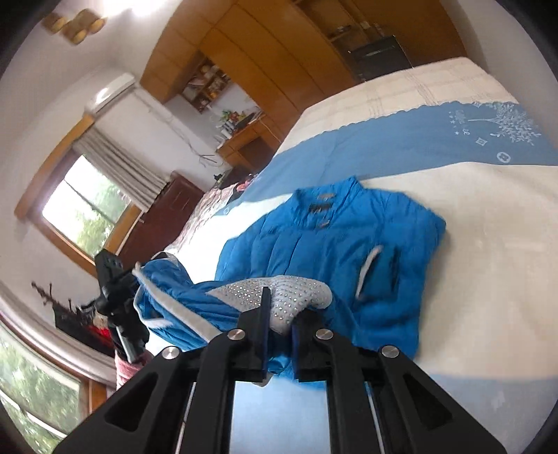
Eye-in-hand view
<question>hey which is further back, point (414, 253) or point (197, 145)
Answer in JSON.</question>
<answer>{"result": "point (197, 145)"}</answer>
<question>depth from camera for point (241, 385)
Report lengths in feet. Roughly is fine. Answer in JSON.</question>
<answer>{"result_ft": 1}</answer>
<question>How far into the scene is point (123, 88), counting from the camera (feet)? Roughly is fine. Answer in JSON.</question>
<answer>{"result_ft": 6}</answer>
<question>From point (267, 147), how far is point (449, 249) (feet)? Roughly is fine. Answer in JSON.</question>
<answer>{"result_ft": 9}</answer>
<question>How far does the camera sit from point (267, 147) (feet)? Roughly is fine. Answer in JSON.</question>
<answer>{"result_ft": 9}</answer>
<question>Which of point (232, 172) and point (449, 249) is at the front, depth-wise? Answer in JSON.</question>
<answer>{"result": "point (449, 249)"}</answer>
